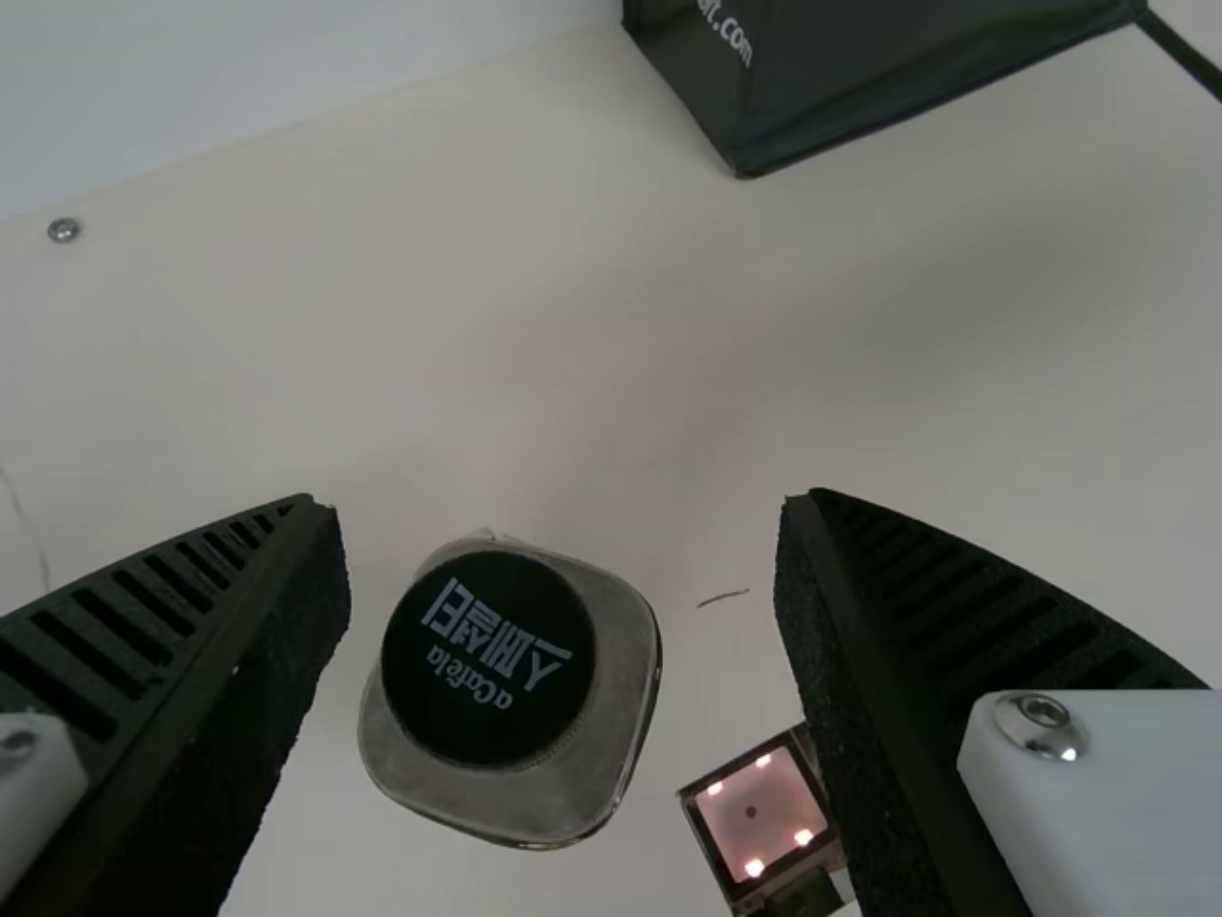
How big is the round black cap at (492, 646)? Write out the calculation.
Actual span ≈ 3.7 cm
Opposite edges: (454, 761), (522, 556)
Apparent span = √((522 - 454)² + (761 - 556)²) = 216 px
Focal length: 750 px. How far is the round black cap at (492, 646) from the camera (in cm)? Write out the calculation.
Depth = focal length · actual span / apparent span = 750 · 3.7 / 216 = 12.8 cm
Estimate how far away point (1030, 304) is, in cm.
35.9
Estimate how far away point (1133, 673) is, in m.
0.078
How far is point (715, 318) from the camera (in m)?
0.351
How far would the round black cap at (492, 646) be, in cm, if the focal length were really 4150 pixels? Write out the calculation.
Depth = focal length · actual span / apparent span = 4150 · 3.7 / 216 = 71.1 cm
